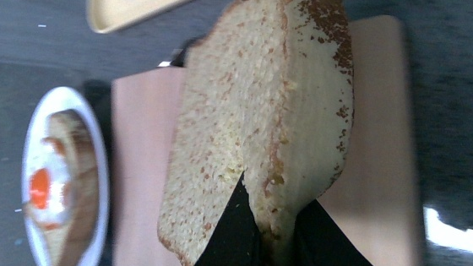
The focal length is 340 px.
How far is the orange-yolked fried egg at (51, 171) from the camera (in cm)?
29.5
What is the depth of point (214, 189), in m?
0.12
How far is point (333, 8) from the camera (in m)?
0.08
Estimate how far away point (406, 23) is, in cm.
14.8
